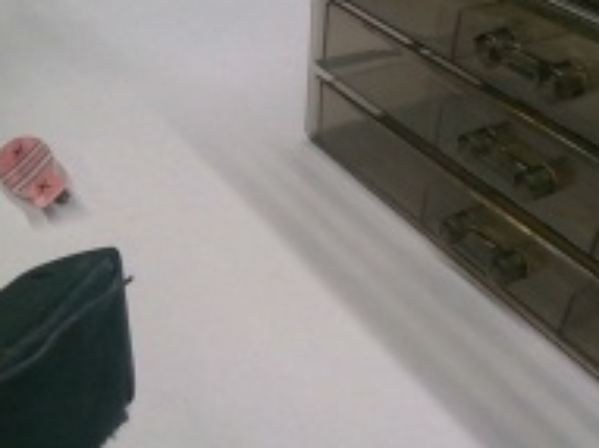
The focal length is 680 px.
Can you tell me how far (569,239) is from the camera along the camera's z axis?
202 millimetres

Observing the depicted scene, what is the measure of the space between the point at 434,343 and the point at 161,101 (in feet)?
0.640

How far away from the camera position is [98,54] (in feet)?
1.269

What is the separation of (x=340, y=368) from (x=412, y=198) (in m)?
0.083

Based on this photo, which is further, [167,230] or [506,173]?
[167,230]

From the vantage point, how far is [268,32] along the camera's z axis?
0.425 m

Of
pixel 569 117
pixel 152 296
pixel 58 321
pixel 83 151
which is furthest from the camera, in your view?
pixel 83 151

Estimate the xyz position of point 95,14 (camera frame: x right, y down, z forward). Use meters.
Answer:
(-0.123, -0.128, 0.434)

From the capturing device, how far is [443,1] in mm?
220

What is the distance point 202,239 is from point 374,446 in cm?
10.7

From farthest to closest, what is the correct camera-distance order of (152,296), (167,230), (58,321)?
(167,230) > (152,296) > (58,321)

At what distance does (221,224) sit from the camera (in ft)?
0.880

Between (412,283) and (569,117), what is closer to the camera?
(569,117)

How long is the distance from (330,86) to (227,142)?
5.7cm

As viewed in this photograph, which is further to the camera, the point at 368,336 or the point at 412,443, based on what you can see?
the point at 368,336

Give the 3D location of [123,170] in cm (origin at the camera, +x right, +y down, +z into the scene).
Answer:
(-7.2, -2.2, 29.5)

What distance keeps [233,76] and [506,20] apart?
19.8 cm

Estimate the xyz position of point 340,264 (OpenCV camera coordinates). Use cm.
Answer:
(1.6, 1.5, 25.1)

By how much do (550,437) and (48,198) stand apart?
0.192 meters

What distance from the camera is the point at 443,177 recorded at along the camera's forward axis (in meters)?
0.244

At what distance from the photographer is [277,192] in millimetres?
286

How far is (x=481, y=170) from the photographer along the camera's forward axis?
0.741ft

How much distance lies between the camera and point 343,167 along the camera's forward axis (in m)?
0.303
